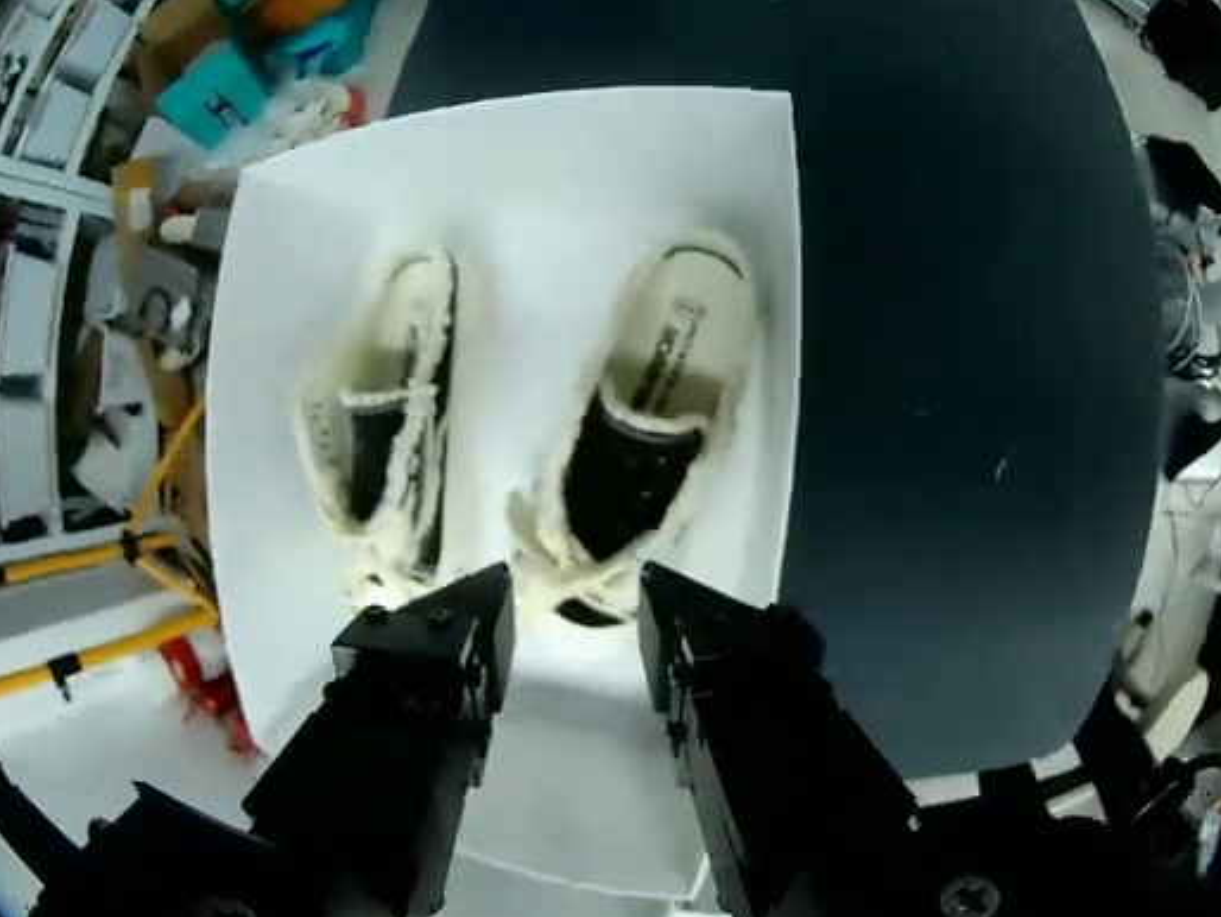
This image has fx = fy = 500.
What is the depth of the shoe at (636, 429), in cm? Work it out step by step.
Actual span ≈ 7.0 cm
Edges: (578, 398), (708, 467)
Span in pixels = √((708 - 578)² + (467 - 398)²) = 147 px
Depth = focal length × actual span / span in pixels = 500 × 7.0 / 147 = 23.8 cm
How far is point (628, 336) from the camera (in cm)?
28.1
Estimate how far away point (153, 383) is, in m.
1.359
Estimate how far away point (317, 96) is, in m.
1.169
